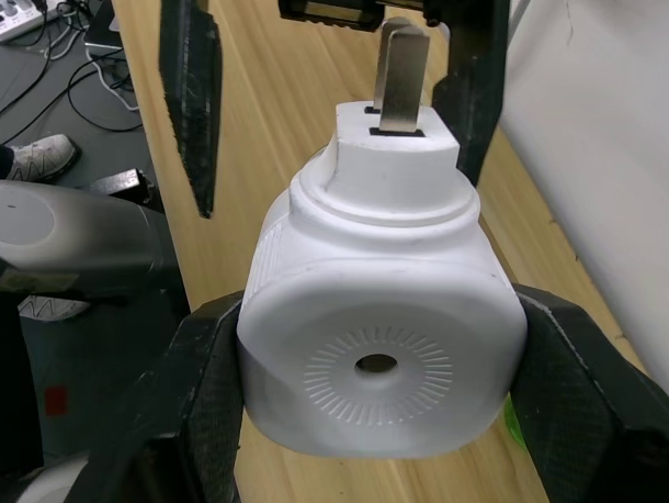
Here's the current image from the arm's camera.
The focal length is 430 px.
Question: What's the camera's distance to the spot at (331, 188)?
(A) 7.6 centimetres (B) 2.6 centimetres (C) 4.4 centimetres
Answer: A

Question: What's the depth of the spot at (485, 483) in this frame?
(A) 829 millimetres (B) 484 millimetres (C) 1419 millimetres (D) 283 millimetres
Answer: D

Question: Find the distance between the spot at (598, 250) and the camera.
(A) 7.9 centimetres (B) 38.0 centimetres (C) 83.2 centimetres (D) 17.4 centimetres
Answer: B

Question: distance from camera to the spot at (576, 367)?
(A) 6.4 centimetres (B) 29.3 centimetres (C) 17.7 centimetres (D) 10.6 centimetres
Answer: A

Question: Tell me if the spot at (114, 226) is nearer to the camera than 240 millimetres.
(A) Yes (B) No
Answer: B

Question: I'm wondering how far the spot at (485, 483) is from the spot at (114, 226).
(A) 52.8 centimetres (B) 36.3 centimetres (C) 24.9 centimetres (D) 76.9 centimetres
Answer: B

